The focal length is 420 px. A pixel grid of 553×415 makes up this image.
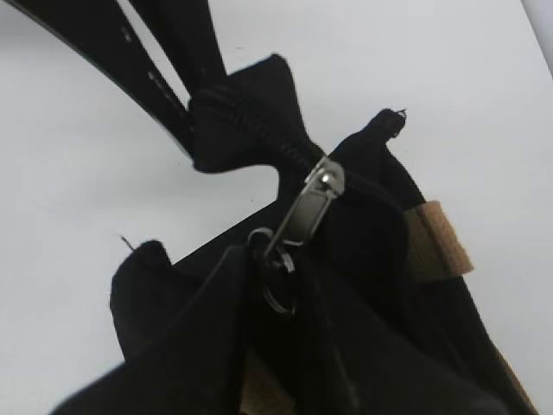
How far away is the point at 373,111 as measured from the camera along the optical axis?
0.386 m

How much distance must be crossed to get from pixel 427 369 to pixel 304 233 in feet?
0.165

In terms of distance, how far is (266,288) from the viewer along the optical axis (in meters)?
0.113

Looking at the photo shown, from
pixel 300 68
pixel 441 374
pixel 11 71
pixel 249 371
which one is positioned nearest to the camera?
pixel 441 374

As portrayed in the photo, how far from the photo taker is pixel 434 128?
39.2 cm

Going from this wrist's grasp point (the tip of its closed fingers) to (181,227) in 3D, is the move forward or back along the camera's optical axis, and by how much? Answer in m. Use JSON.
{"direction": "forward", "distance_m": 0.195}

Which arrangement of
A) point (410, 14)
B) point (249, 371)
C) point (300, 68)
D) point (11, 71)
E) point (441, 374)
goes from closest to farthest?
point (441, 374) < point (249, 371) < point (11, 71) < point (300, 68) < point (410, 14)

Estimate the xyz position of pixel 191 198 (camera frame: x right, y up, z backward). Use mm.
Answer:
(-67, -5, -325)

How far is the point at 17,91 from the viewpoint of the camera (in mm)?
325

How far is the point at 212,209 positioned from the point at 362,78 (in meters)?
0.189

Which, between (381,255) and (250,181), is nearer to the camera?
(381,255)

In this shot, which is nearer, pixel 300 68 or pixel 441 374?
pixel 441 374

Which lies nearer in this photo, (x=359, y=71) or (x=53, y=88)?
(x=53, y=88)

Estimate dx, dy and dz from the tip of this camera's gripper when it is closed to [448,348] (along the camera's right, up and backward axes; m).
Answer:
(0.050, -0.020, -0.002)

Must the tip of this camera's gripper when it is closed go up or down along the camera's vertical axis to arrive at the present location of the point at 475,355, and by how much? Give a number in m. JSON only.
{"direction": "down", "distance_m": 0.025}

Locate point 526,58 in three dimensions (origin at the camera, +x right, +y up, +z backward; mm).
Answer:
(257, 138, -443)

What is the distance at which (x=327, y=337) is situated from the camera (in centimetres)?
7.7

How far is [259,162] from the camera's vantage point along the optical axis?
0.104m

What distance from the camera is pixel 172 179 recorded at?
1.074 feet

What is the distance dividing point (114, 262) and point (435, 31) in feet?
1.210

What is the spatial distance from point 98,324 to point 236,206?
0.125 metres

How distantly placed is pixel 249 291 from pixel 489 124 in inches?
14.72

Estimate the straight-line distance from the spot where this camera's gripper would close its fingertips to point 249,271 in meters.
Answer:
0.014

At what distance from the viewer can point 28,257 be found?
11.35 inches

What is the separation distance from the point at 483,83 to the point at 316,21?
0.575 feet

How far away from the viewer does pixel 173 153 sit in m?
0.334

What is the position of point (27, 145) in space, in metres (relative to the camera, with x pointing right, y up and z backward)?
(-0.184, 0.034, -0.313)
